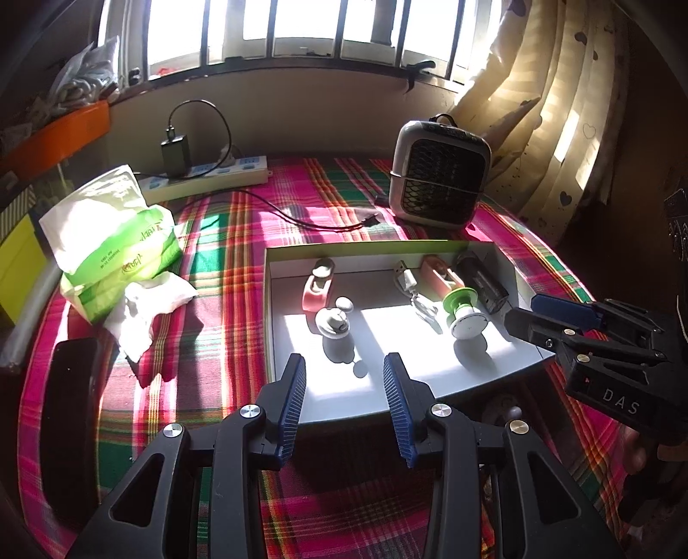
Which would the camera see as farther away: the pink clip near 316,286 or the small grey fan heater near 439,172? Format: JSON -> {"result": "small grey fan heater"}
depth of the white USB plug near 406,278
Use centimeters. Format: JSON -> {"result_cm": 23}
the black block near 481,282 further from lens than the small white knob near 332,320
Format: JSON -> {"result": true}
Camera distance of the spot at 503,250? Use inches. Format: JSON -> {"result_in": 13}
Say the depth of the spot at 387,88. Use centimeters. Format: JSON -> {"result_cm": 45}
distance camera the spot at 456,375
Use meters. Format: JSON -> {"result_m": 0.18}
